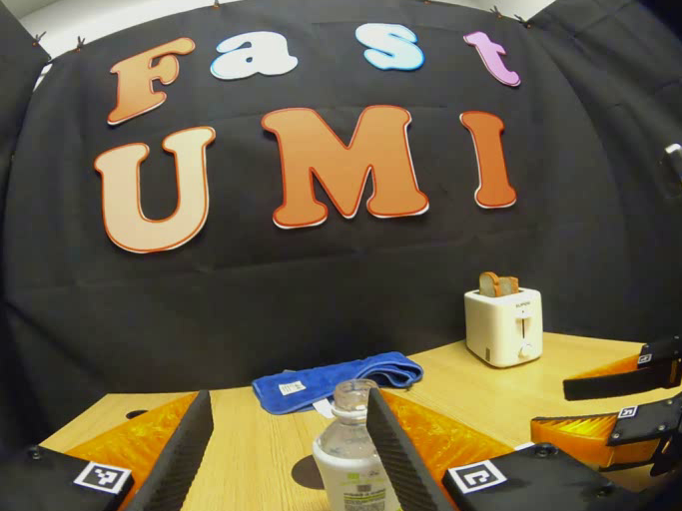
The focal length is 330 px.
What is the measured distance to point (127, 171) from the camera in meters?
0.586

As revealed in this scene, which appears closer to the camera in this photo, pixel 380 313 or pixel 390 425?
pixel 390 425

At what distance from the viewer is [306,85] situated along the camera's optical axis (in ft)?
2.267

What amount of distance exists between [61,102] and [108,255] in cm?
62.2

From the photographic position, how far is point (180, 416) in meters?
0.103

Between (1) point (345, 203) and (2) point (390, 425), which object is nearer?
(2) point (390, 425)

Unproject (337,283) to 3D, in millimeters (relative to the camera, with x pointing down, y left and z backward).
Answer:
(69, 8, -686)

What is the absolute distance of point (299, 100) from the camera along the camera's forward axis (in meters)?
0.684

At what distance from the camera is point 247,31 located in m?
0.692

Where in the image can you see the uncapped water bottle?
(355, 479)

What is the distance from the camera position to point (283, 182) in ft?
2.129

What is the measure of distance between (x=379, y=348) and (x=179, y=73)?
3.142 feet

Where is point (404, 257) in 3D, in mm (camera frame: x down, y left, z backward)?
(6, -147, -719)

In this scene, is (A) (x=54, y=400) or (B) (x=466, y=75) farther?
(B) (x=466, y=75)

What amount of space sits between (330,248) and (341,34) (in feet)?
2.350

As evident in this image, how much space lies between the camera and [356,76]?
712 millimetres

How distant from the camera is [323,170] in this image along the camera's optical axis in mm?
670

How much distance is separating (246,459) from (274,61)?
0.980 meters
